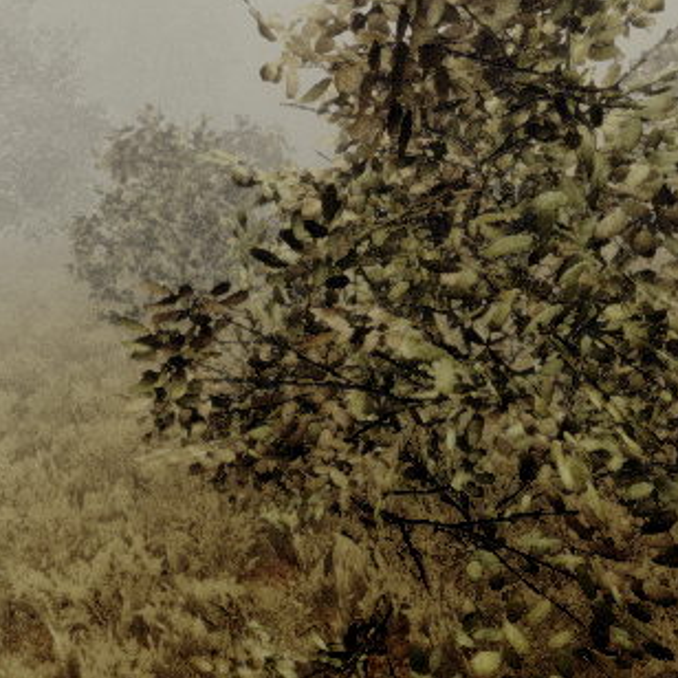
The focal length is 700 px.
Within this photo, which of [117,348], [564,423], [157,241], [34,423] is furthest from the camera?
[157,241]

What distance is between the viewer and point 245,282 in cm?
511

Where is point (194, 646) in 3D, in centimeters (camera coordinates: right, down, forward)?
(-89, 185, 425)

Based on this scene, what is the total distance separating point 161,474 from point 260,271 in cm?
205

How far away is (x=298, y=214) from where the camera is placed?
2971 mm

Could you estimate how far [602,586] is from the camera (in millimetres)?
2837

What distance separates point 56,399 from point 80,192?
16.3m

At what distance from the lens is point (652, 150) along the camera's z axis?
9.53 ft

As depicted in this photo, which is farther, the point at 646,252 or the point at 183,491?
the point at 183,491

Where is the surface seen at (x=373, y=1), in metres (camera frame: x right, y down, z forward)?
(0.13, -1.47, 3.06)

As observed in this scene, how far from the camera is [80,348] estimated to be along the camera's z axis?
10270mm

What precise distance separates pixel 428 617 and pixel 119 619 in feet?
6.37

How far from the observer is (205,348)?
3293 millimetres

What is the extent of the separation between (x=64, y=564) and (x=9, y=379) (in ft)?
16.7

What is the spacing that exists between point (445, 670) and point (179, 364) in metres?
2.26

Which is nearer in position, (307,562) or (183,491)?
(307,562)

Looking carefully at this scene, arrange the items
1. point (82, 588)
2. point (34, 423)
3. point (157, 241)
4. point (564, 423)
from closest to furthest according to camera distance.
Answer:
point (564, 423) < point (82, 588) < point (34, 423) < point (157, 241)

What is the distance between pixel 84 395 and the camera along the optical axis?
8.15 metres

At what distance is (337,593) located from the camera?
15.4 ft

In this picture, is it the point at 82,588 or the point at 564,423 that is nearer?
the point at 564,423

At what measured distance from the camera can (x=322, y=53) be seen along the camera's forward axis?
2.98m
